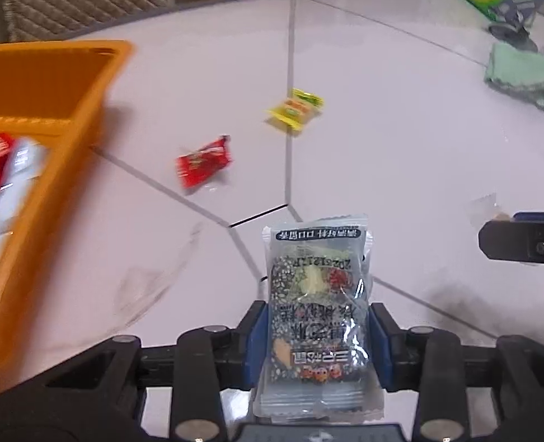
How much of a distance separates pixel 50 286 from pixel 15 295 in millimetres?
36

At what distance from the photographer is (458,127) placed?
365mm

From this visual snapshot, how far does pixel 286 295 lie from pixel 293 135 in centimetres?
21.2

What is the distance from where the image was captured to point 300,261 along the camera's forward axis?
0.156 m

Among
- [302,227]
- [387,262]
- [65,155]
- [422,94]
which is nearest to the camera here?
[302,227]

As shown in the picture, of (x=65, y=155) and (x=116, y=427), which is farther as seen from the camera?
(x=65, y=155)

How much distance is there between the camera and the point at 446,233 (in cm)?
28.5

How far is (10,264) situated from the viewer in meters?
0.173

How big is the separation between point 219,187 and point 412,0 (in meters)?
0.494

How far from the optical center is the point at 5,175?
0.255 m

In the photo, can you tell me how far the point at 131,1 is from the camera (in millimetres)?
934

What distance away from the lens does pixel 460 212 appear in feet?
0.981

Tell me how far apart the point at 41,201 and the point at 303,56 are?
317 mm

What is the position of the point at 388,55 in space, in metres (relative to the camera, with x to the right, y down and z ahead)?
(0.131, -0.192, 0.441)

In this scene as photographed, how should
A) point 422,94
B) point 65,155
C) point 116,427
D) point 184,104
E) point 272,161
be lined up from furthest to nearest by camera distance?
point 422,94
point 184,104
point 272,161
point 65,155
point 116,427

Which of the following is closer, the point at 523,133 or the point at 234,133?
the point at 234,133

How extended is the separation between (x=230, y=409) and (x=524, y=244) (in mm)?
166

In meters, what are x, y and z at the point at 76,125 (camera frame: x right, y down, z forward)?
(-0.122, -0.058, 0.234)

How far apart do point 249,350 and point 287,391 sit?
1.57 inches

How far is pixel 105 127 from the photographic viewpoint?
33.3cm

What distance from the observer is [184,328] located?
0.763 feet

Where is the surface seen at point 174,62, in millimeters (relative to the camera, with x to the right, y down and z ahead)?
(-103, -161, 399)

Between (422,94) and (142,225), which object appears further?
(422,94)
